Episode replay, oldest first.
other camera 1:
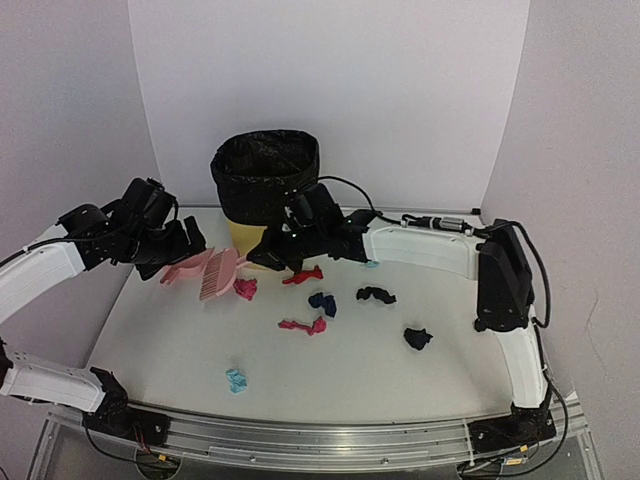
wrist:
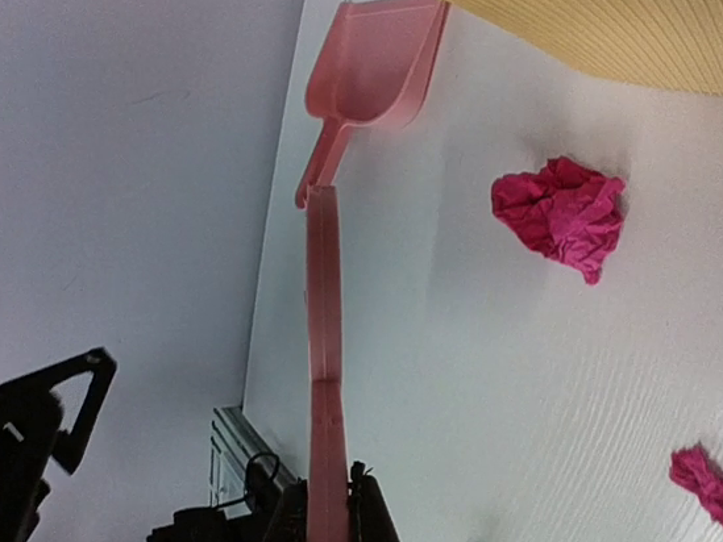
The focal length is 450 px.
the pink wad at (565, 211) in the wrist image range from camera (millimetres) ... 212
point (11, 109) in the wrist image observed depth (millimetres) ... 334
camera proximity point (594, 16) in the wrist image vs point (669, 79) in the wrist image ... point (594, 16) in the wrist image
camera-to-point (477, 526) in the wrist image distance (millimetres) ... 275
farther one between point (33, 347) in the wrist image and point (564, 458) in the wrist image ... point (33, 347) in the wrist image
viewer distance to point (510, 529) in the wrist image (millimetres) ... 255
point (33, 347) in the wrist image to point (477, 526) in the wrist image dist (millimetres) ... 472
